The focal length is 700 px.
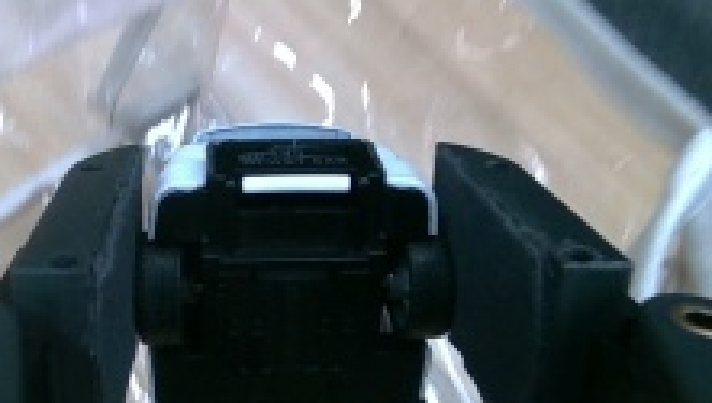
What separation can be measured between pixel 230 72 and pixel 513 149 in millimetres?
145

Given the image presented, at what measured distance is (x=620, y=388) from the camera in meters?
0.08

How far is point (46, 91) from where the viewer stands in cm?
30.2

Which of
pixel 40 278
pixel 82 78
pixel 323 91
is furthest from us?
pixel 323 91

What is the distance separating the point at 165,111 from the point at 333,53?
0.09 m

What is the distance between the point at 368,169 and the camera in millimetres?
95

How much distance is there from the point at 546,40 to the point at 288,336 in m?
0.34

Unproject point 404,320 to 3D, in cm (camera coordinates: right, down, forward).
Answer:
(0.6, 1.5, 9.6)

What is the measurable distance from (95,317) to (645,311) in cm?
5.4

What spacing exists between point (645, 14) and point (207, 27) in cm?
125.7

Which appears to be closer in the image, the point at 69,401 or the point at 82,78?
the point at 69,401

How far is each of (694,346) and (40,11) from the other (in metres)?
0.19

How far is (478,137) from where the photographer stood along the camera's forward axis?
361 millimetres

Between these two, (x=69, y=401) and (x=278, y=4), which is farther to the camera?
(x=278, y=4)

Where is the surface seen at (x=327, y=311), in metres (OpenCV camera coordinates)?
(-0.004, 0.014, 0.094)

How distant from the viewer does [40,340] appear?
0.220 feet

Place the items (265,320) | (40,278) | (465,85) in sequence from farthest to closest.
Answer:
(465,85) > (265,320) > (40,278)

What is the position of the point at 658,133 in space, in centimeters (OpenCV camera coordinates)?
(15.4, -3.6, 39.4)

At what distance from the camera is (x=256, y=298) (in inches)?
3.62

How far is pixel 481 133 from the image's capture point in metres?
0.36

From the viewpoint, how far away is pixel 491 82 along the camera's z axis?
37.5 centimetres

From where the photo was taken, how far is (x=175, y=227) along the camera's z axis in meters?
0.09

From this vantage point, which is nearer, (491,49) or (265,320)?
(265,320)
